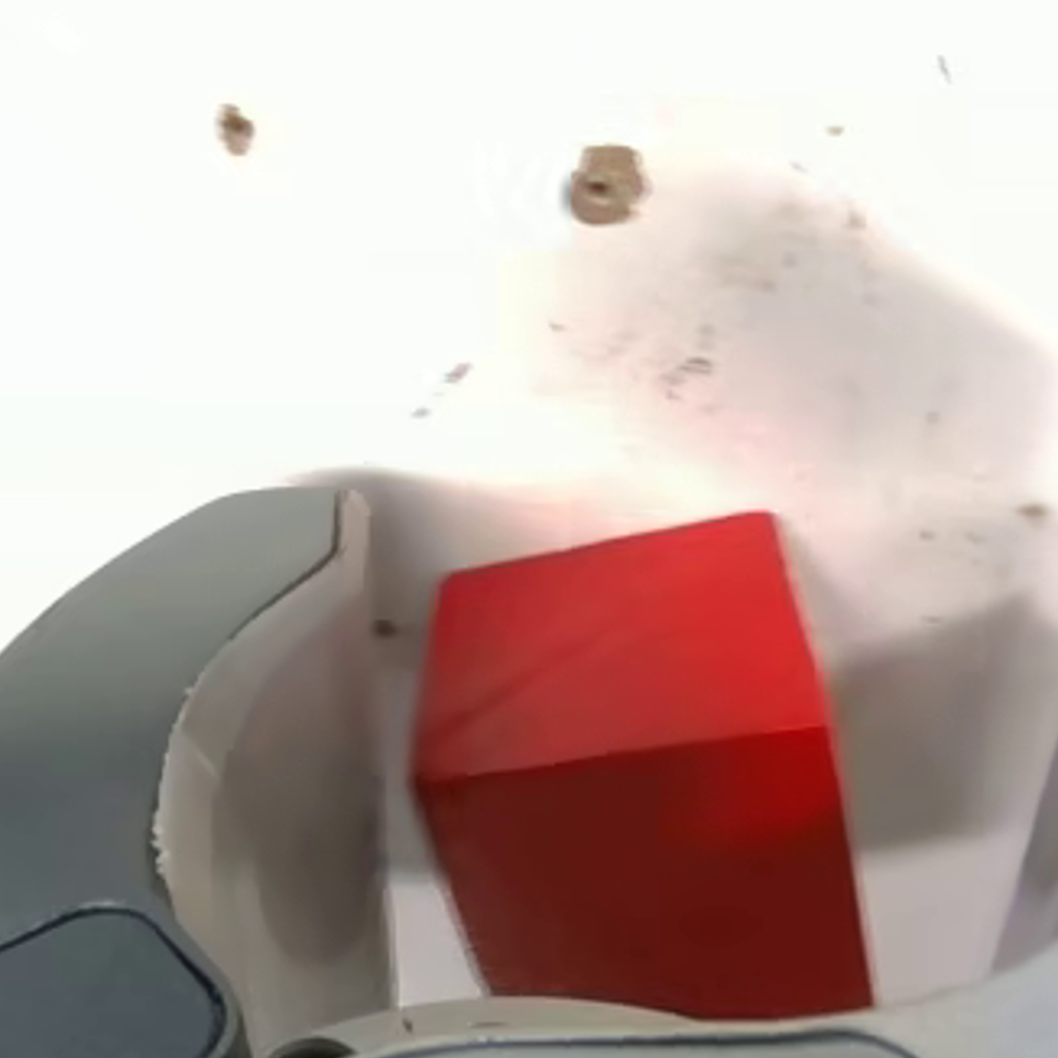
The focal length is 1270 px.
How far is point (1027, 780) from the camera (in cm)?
15.9
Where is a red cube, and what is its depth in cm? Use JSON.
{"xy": [692, 806], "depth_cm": 11.8}
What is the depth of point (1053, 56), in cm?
11.7
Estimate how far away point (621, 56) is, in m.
0.122
